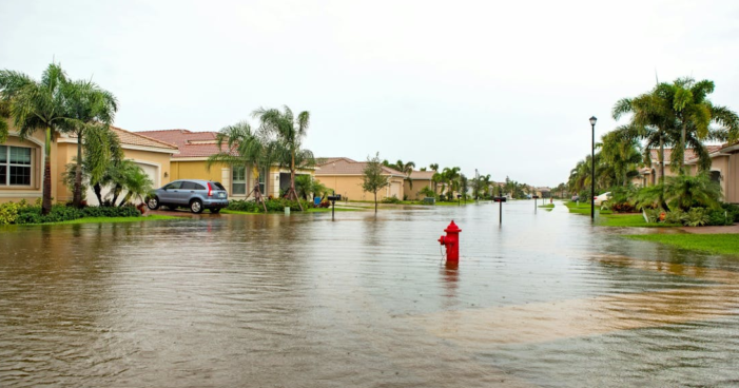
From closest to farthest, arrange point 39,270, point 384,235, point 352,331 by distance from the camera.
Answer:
1. point 352,331
2. point 39,270
3. point 384,235

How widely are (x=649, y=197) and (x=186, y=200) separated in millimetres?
22787

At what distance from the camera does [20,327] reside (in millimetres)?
5953

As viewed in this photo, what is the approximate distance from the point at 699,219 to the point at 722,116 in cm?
763

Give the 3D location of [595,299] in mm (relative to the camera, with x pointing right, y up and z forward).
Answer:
(3166, -1488, 7762)

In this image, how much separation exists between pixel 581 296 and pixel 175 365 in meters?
5.73

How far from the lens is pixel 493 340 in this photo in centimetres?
566

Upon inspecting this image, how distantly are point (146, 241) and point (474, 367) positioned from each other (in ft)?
40.6

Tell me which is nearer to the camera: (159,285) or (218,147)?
(159,285)

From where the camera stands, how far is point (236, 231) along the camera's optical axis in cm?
1904

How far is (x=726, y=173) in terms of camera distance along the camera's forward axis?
29.1m

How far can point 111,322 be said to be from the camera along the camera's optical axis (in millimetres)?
6236

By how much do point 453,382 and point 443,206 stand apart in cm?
5484

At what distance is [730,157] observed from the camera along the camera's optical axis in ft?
94.1

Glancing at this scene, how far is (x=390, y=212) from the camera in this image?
1490 inches

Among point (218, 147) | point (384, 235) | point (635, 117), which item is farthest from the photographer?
point (218, 147)

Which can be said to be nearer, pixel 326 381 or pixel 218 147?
pixel 326 381

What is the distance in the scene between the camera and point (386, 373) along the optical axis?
4.60 metres

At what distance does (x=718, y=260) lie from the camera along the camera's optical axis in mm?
11709

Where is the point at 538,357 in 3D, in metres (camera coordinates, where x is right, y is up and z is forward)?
(1.55, -1.51, 5.08)

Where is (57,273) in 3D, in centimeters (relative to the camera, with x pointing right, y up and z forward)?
(-536, -137, 944)

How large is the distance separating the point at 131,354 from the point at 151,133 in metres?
44.5

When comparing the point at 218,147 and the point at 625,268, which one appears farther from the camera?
the point at 218,147
